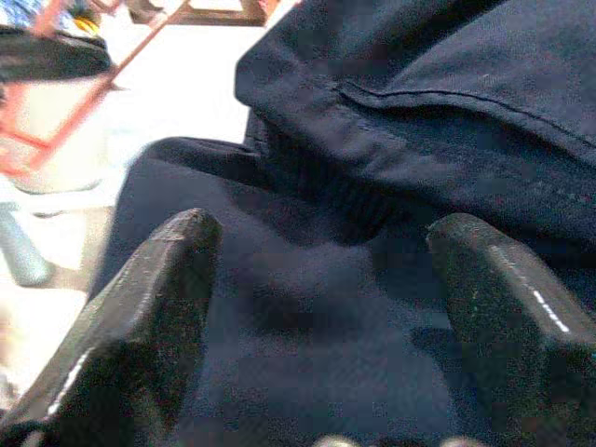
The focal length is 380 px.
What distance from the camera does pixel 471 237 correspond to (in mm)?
82

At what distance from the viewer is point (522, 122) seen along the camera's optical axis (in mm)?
93

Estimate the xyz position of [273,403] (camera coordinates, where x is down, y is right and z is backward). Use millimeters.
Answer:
(47, -6, -94)

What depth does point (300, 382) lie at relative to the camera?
9.7 centimetres

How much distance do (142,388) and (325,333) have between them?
5.7 cm

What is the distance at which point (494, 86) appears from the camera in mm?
100

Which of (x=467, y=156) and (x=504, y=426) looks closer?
(x=504, y=426)

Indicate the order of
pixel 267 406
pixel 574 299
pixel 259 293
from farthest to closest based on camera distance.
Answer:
pixel 259 293 → pixel 267 406 → pixel 574 299

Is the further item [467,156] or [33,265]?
[33,265]

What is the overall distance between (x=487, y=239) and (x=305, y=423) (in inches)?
2.34

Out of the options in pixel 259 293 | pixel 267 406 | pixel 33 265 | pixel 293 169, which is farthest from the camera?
pixel 33 265

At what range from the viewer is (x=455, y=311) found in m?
0.086

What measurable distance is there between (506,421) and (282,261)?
0.251 ft

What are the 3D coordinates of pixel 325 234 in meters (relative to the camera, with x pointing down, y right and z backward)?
(0.007, 0.011, -0.139)

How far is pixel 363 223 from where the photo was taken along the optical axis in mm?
139

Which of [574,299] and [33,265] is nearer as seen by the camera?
[574,299]

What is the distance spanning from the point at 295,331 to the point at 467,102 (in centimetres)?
7.8

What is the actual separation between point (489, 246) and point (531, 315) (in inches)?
0.66

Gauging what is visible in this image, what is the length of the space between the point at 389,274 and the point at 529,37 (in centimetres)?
7.5

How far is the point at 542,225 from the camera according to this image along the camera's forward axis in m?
0.095

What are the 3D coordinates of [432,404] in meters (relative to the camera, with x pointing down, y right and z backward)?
(0.044, 0.032, -0.088)

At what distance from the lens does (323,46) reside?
12.9 cm

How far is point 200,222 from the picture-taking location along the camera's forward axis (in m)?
0.089
